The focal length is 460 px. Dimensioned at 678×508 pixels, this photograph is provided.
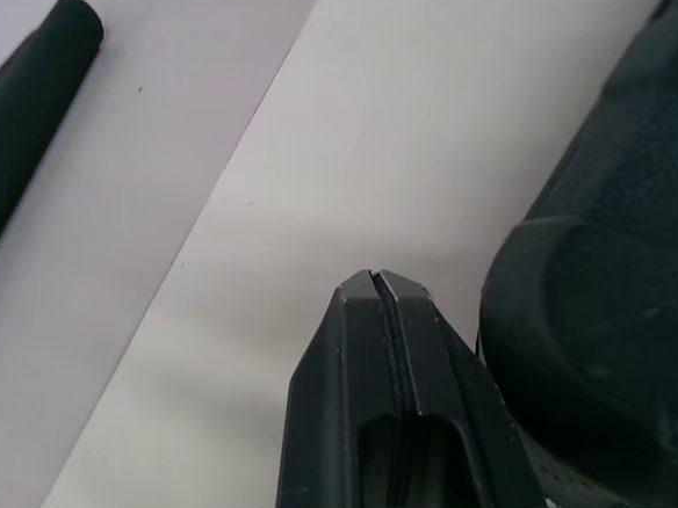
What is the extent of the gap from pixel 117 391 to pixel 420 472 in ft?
0.36

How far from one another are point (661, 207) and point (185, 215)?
0.455 feet

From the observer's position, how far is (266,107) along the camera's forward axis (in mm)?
172

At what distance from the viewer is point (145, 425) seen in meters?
0.13

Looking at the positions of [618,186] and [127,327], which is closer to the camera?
[618,186]

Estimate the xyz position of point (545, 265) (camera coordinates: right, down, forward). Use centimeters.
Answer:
(3.1, 0.2, 6.8)

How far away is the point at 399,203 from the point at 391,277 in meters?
0.05

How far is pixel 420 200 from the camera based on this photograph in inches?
4.98

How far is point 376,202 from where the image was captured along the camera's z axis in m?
0.13

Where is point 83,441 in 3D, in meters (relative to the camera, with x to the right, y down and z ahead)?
(-0.076, 0.056, 0.134)

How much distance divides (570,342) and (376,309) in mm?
28

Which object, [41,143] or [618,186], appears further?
[41,143]

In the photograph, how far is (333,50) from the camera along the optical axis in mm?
172

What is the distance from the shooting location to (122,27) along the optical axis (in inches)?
10.07

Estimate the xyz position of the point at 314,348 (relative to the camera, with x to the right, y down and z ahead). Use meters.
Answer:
(-0.004, 0.014, 0.070)

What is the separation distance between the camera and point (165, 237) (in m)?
0.16

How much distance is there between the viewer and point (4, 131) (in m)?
0.22

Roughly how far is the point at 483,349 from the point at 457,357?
1.0 centimetres

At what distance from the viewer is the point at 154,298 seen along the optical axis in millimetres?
149

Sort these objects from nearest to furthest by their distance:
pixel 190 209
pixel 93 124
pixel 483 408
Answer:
pixel 483 408 < pixel 190 209 < pixel 93 124

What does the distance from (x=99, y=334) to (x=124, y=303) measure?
0.044 feet

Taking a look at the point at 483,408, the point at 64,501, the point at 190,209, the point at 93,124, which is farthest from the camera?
the point at 93,124

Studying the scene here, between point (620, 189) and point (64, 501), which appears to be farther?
point (64, 501)
